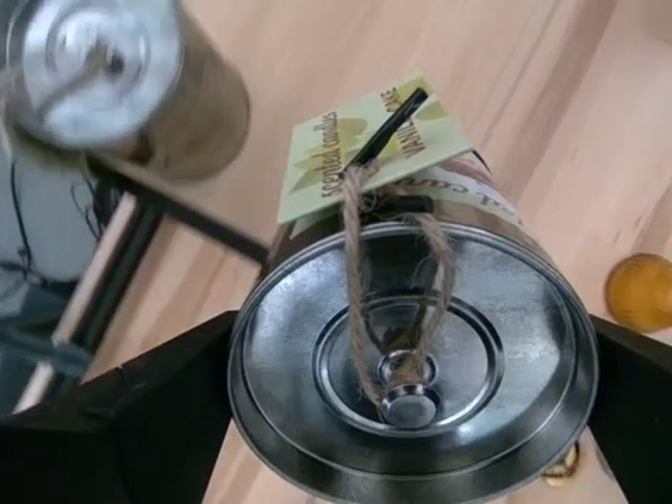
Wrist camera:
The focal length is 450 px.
Estimate the distance from the camera to the silvery cylinder holder near 410,352. (in centimetres) Answer: Somewhere near 8.4 cm.
So which is further, pixel 242,146 or pixel 422,244? Answer: Pixel 242,146 is the more distant one.
what is distance of pixel 377,303 to the camera
(in centimetres) Answer: Roughly 8.4 cm from the viewpoint.
